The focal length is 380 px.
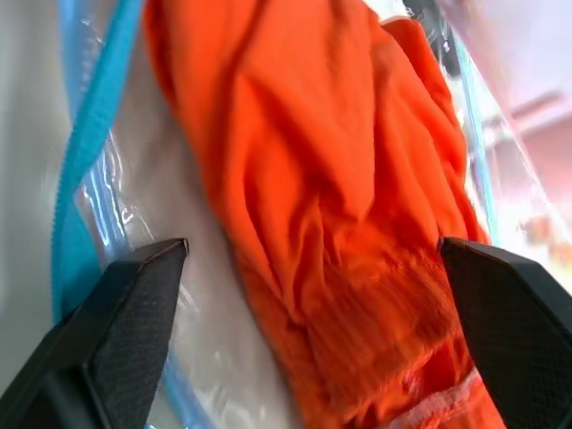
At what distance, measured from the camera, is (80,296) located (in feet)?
0.26

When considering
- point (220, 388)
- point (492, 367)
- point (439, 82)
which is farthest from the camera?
point (439, 82)

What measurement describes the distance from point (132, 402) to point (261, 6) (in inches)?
3.83

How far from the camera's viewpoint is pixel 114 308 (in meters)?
0.06

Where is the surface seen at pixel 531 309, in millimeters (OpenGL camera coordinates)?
(44, -17, -67)

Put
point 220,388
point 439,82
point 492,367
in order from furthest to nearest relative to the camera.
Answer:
1. point 439,82
2. point 220,388
3. point 492,367

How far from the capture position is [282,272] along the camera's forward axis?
4.12 inches

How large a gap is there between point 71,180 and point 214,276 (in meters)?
0.05

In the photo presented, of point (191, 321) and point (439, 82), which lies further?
point (439, 82)

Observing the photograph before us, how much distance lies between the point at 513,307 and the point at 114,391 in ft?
0.24

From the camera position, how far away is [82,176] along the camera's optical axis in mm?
81

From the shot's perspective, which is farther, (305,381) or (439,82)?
(439,82)

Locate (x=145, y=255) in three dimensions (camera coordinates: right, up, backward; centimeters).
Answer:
(-2.9, -0.9, -7.7)

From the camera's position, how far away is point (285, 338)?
11.3 cm

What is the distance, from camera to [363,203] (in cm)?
11.8

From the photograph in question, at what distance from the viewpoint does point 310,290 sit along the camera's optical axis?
0.11 metres

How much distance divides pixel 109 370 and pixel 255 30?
8.4 cm

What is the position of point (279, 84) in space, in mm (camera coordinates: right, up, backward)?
(-2, 33, -97)

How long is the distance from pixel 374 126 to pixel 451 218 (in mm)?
46

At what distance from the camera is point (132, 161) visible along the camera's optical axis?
105 mm

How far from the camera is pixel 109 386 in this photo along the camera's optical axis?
0.197 feet

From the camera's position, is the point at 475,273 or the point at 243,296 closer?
the point at 475,273

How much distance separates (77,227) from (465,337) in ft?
0.31
